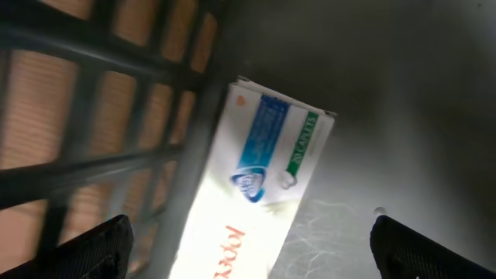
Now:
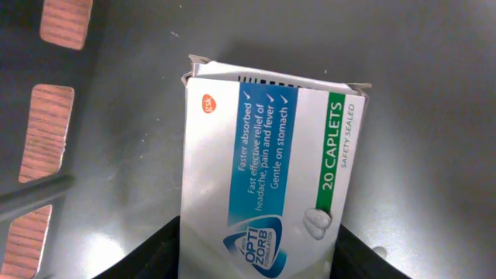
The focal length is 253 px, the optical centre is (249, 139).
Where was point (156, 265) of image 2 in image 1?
on the gripper
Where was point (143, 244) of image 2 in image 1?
on the gripper
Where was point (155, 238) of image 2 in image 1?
on the gripper
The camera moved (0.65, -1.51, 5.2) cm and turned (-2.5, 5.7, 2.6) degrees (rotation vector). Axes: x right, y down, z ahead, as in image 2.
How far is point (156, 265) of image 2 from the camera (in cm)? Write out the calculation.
Same point in image 1: it moves with the camera, so can't triangulate
Depth by eye ≈ 6.8 cm
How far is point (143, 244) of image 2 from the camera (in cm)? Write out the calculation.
Same point in image 1: it moves with the camera, so can't triangulate
Depth by eye ≈ 7.1 cm
